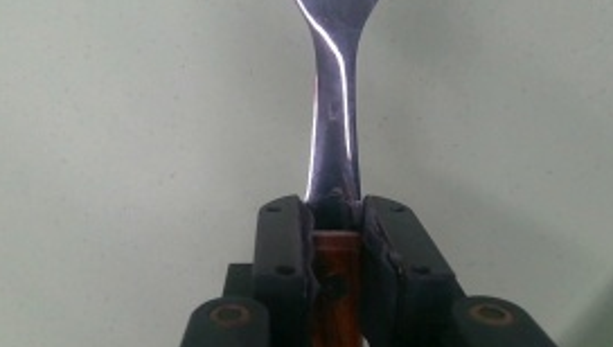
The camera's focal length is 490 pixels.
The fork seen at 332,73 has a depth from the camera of 9.6 centimeters.
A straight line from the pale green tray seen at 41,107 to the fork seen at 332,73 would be 11.3 centimeters long.
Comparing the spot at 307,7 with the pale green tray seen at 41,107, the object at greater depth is the pale green tray seen at 41,107.
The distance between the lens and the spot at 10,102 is 16.2 centimeters.
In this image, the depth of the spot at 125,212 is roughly 15.6 centimeters.
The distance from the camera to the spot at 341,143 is 9.7 centimeters.
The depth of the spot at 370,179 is 14.8 centimeters.
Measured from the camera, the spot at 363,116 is 14.9 centimeters away.
